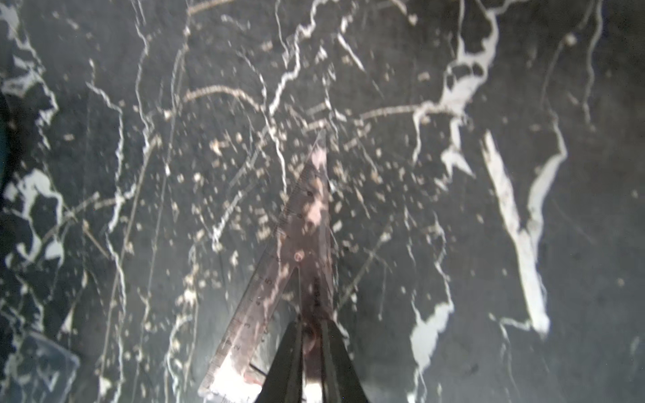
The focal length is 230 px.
Input: In this picture, how far from the camera is the reddish-purple ruler at (x=307, y=226)?
A. 21.7 centimeters
B. 9.9 centimeters
Output: B. 9.9 centimeters
Input: I'd like to know the distance between the spot at (x=65, y=233) and the reddish-purple ruler at (x=307, y=226).
A. 11.4 centimeters
B. 5.6 centimeters
C. 47.9 centimeters
D. 23.4 centimeters
Output: A. 11.4 centimeters
Input: What's the depth to the spot at (x=535, y=288)?
A. 43.7 centimeters
B. 9.4 centimeters
C. 26.2 centimeters
D. 15.7 centimeters
Output: B. 9.4 centimeters
